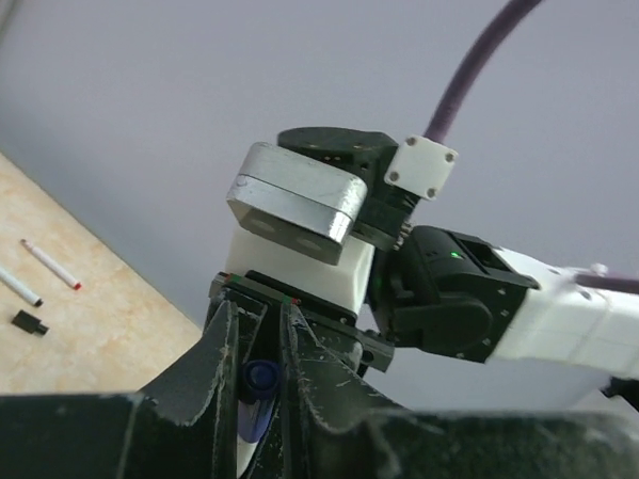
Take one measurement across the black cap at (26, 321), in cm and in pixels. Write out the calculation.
True span ≈ 3.3 cm
Edges: (15, 315), (46, 333)
Span in pixels = √((46 - 15)² + (333 - 315)²) = 36 px
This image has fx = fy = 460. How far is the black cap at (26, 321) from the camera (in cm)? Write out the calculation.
Depth = focal length · true span / span in pixels = 460 · 3.3 / 36 = 42.2 cm
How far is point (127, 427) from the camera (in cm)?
3.4
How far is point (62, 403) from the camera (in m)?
0.034
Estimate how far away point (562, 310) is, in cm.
27.2
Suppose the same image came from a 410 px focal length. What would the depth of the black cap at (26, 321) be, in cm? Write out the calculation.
Depth = focal length · true span / span in pixels = 410 · 3.3 / 36 = 37.6 cm
